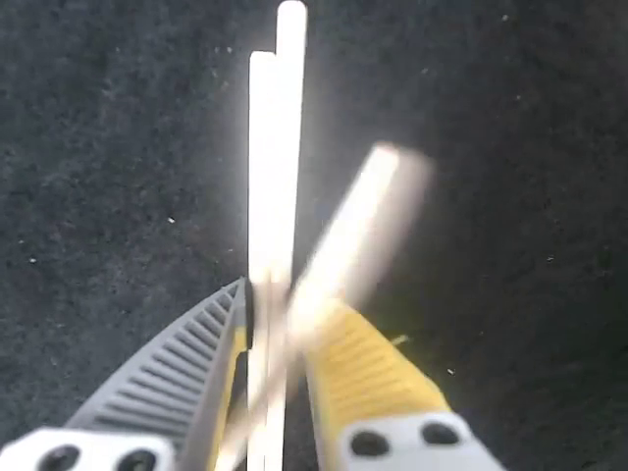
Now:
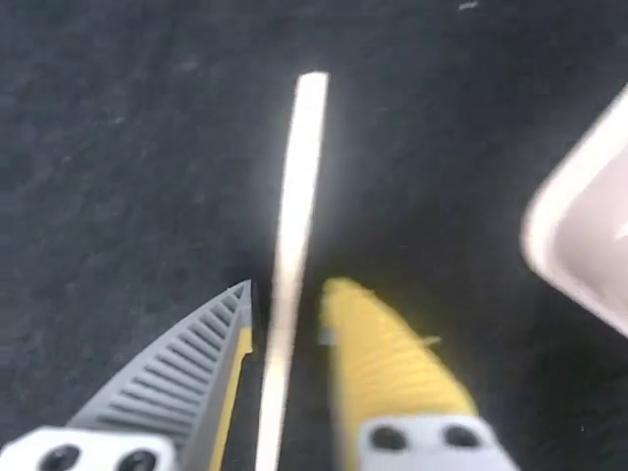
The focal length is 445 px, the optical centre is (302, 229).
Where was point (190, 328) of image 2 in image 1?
on the gripper
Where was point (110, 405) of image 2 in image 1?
on the gripper
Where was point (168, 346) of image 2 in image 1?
on the gripper
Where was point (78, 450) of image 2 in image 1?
on the gripper
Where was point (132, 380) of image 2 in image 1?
on the gripper
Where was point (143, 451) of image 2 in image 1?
on the gripper
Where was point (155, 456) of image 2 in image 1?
on the gripper
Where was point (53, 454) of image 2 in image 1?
on the gripper
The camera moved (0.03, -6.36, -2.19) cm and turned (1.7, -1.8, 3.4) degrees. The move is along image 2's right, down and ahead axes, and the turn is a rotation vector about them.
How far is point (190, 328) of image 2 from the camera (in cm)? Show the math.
In image 1: it moves with the camera, so can't triangulate
Depth ≈ 10.7 cm
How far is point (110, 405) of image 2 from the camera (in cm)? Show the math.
In image 1: it moves with the camera, so can't triangulate
Depth ≈ 8.4 cm
